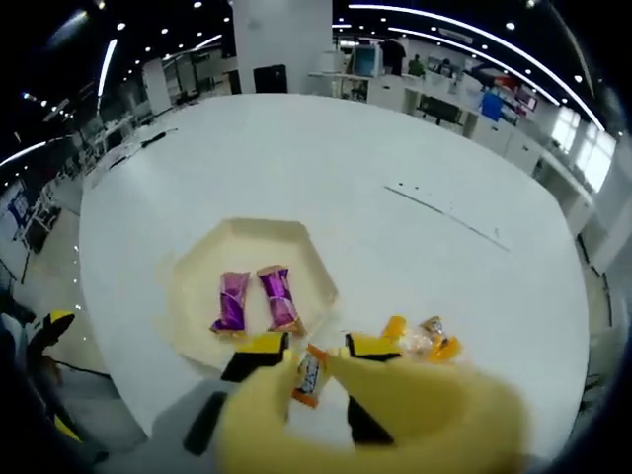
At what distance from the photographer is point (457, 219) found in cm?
32.0

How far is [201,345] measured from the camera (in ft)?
0.634

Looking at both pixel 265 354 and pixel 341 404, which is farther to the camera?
pixel 341 404

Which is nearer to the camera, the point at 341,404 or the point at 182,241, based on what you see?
the point at 341,404

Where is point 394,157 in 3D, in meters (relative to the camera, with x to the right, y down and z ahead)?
(0.197, -0.199, 0.454)

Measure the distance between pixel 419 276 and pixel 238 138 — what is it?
23.35 inches

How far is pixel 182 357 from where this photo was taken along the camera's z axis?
0.607 feet

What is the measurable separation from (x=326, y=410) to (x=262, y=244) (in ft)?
0.742

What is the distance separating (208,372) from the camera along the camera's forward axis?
0.178 meters

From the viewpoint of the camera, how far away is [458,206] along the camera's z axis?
1.124 ft

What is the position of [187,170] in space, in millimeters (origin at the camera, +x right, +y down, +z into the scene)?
(-332, -180, 450)

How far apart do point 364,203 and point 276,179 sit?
0.180m

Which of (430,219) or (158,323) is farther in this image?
(430,219)

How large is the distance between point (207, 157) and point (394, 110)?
203.1cm

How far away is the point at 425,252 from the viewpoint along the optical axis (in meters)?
0.279

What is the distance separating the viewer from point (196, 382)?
0.550ft

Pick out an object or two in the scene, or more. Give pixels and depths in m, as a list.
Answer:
- large round white table [326,168]: 0.417 m
- cream hexagonal tray [197,272]: 0.254 m

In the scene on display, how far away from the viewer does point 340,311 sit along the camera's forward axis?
230 millimetres
